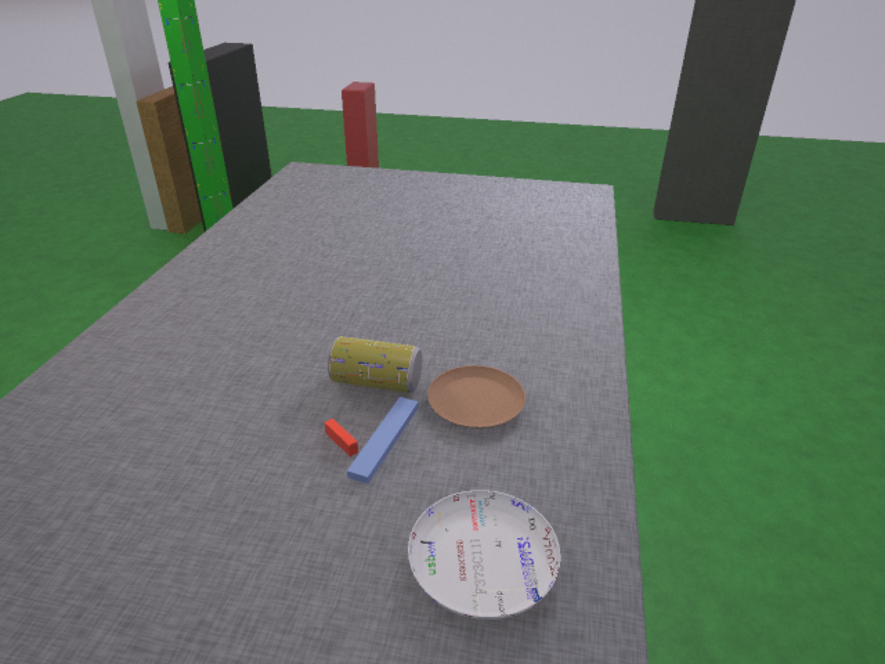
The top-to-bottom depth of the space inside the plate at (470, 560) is 0.015 m.
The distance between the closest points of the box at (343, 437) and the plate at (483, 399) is 0.116 m.
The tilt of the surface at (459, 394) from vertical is 90°.
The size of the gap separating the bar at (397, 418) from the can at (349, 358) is 0.010 m.
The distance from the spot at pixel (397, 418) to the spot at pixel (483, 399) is 0.127 m.
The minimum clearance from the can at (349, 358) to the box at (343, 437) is 0.076 m.
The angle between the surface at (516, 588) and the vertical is 90°.
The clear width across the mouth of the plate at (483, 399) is 0.131 m.
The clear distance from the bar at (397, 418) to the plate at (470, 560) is 0.090 m.
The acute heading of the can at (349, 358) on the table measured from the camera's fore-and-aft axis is 78°.
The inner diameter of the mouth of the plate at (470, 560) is 0.155 m.
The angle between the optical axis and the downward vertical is 57°.
